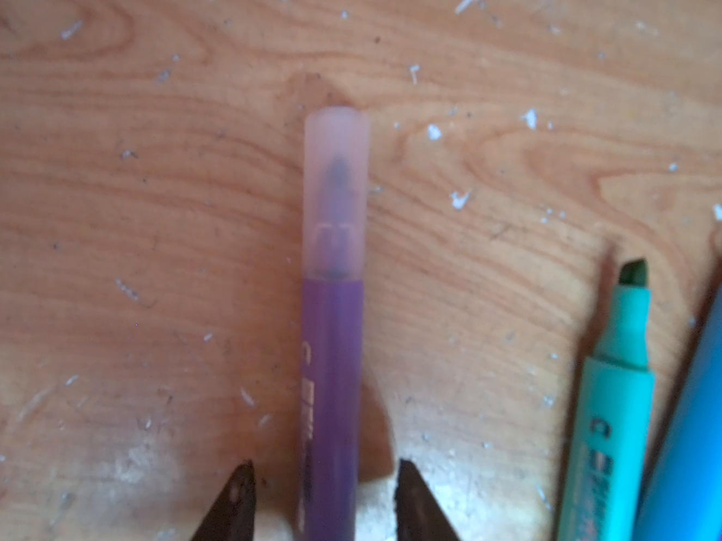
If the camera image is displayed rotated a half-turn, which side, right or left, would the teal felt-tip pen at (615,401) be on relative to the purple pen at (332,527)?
left
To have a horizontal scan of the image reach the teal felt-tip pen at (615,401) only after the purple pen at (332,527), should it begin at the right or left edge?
left
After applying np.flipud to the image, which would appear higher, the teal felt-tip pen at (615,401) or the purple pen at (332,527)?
the purple pen
